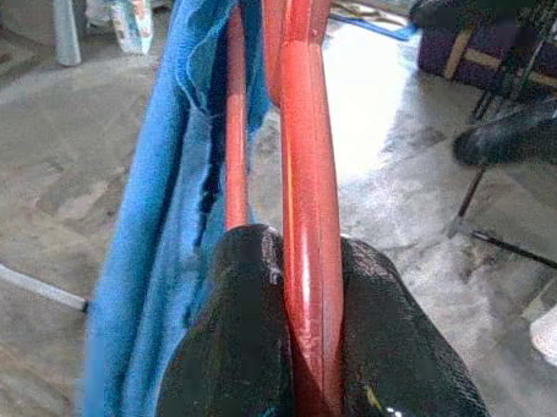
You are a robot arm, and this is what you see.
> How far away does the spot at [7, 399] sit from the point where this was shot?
That's 80.4 cm.
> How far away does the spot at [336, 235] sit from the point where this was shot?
That's 7.3 cm.
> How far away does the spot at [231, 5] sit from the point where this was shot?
That's 14.0 cm.
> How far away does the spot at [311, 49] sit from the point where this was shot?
That's 8.4 cm.
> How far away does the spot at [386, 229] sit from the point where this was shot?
That's 137.1 cm.
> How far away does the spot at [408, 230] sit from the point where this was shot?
That's 138.7 cm.
